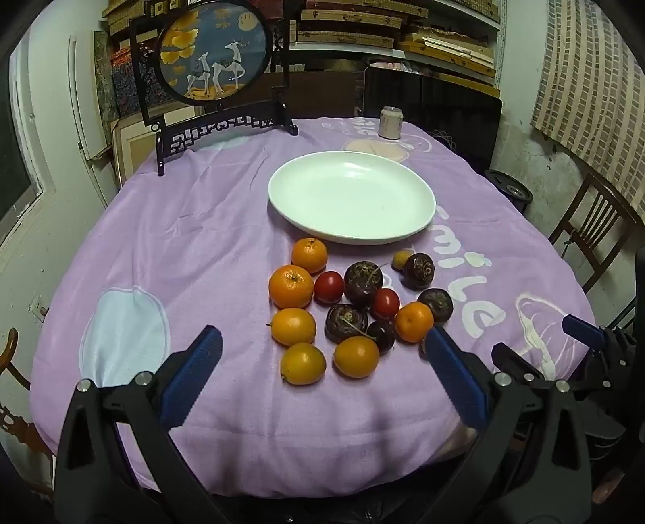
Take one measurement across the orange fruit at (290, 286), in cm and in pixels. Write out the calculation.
Real span ≈ 4.4 cm
Edges: (268, 286), (313, 286)
Span in pixels = 313 − 268 = 45 px
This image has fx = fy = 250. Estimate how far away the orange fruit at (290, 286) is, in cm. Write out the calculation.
Depth = focal length × real span / span in pixels = 250 × 4.4 / 45 = 24.4 cm
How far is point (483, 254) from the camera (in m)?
0.307
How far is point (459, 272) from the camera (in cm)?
28.8
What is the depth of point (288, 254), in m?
0.298
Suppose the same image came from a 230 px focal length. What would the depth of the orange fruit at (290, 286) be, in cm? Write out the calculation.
Depth = focal length × real span / span in pixels = 230 × 4.4 / 45 = 22.5 cm
